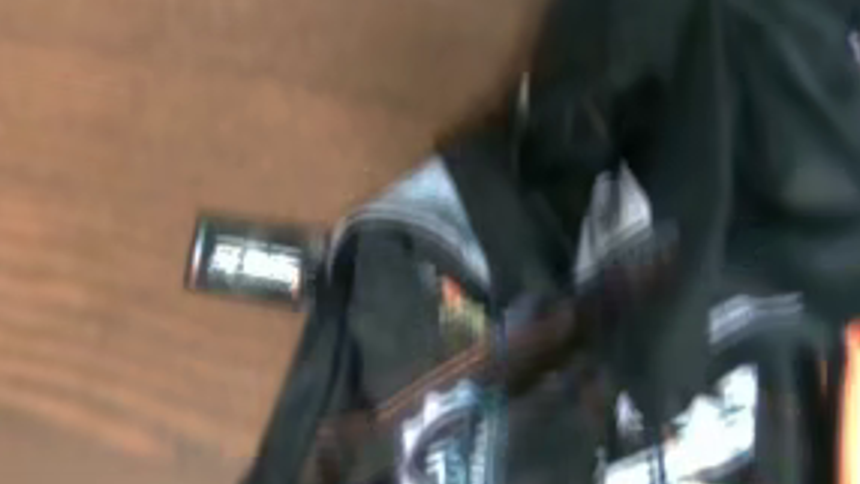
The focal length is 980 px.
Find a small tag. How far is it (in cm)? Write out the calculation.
Pixel: (251, 260)
Endpoints: (189, 249), (317, 270)
Size in pixels = √((317 - 189)² + (270 - 249)²) = 130 px
Real size ≈ 4.8 cm
Depth = focal length · real size / size in pixels = 980 · 4.8 / 130 = 36.2 cm
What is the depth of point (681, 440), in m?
0.34
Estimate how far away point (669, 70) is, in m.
0.34
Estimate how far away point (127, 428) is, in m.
0.35
